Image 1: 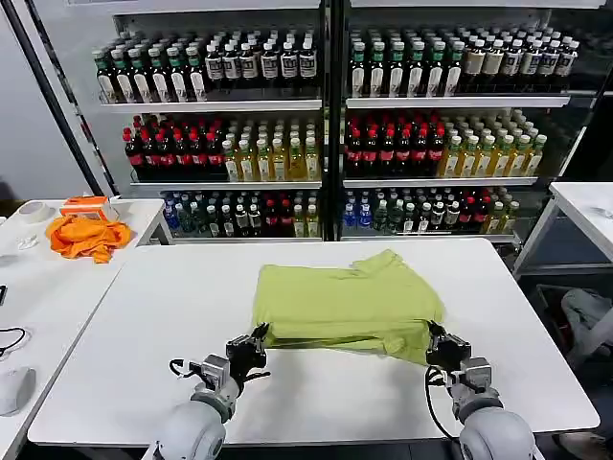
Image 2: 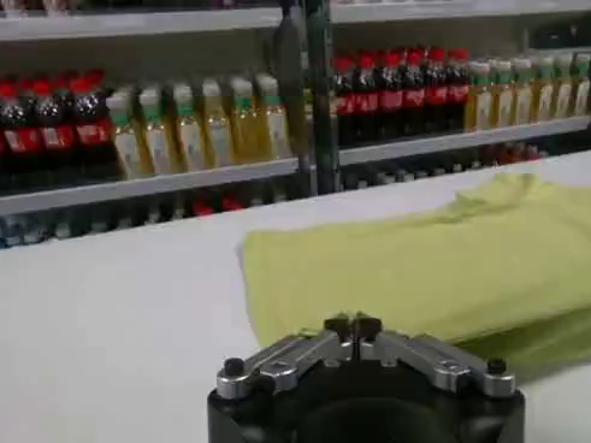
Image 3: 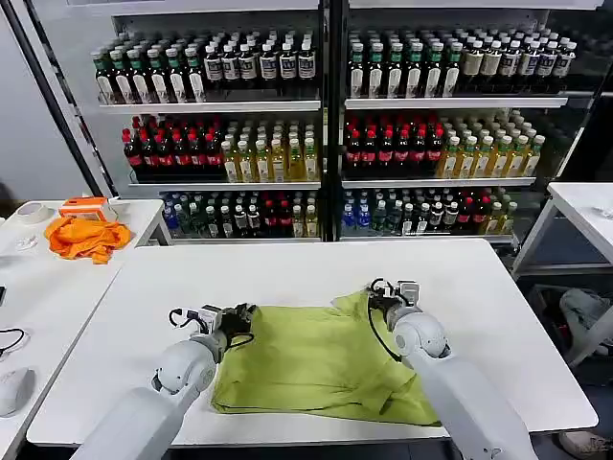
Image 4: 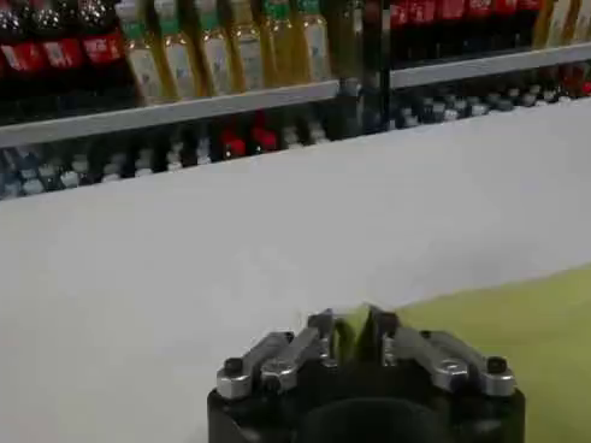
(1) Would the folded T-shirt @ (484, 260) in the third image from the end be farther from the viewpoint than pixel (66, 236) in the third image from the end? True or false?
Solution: False
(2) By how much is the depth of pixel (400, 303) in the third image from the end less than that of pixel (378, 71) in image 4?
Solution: 51 cm
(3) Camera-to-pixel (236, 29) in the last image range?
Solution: Approximately 85 cm
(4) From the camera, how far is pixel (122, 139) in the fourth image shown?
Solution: Approximately 110 cm
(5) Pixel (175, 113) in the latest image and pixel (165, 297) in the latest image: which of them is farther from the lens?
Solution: Pixel (175, 113) in the latest image
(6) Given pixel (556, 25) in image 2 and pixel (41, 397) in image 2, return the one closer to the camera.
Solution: Pixel (41, 397) in image 2
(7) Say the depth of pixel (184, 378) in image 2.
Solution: Approximately 27 cm
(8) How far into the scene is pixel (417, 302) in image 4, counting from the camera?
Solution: Approximately 23 cm
